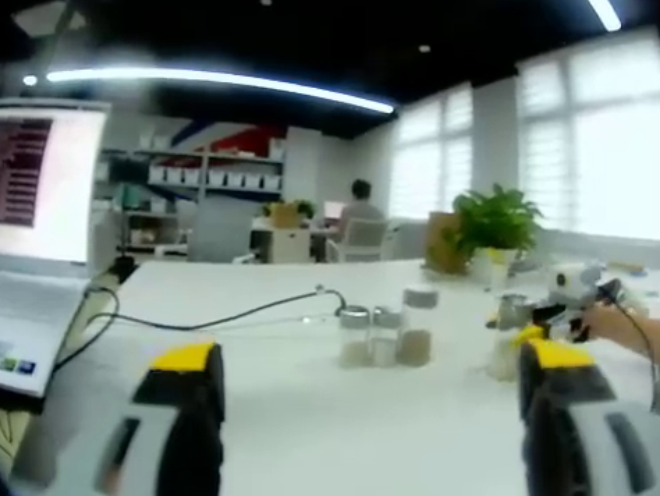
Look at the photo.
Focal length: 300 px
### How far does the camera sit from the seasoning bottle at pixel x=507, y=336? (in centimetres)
33.7 centimetres

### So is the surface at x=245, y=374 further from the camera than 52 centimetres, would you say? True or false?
false

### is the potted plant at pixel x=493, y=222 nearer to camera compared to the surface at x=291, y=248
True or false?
true

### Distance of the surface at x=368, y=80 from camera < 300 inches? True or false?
true

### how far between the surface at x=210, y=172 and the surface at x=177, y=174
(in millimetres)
638 millimetres

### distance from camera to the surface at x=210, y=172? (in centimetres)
470.9 centimetres

